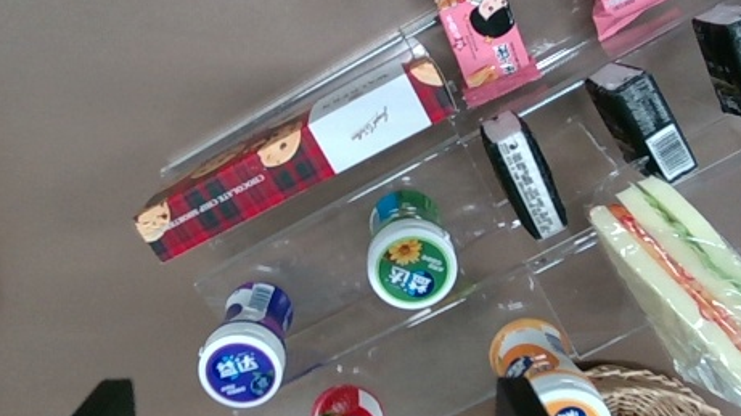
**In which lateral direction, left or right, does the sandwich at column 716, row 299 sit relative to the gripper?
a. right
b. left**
a

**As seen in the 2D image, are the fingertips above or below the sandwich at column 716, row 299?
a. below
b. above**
a

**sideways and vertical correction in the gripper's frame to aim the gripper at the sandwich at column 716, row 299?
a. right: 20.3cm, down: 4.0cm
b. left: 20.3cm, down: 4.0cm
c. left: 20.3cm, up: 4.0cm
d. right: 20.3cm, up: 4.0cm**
a

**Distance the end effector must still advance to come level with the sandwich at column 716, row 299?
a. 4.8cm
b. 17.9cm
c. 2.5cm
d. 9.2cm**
b

